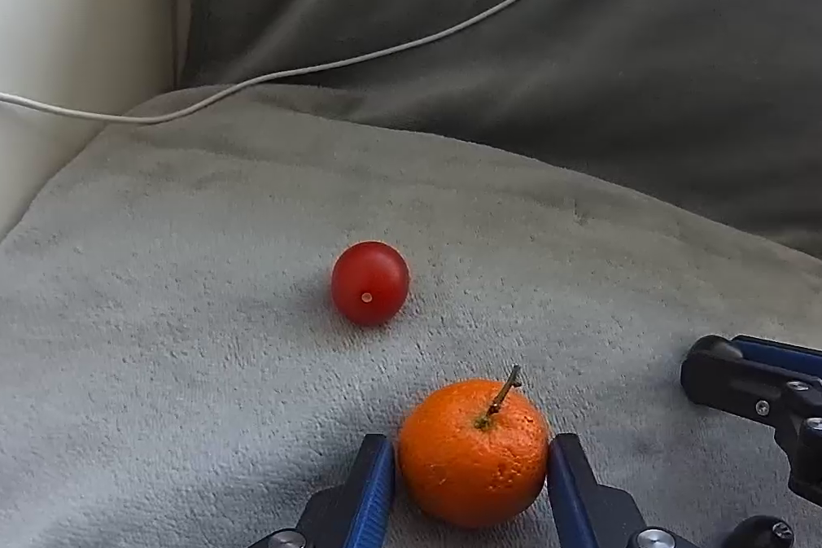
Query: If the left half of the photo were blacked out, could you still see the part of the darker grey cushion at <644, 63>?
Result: yes
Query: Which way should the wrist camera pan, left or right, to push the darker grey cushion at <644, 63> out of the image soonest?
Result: left
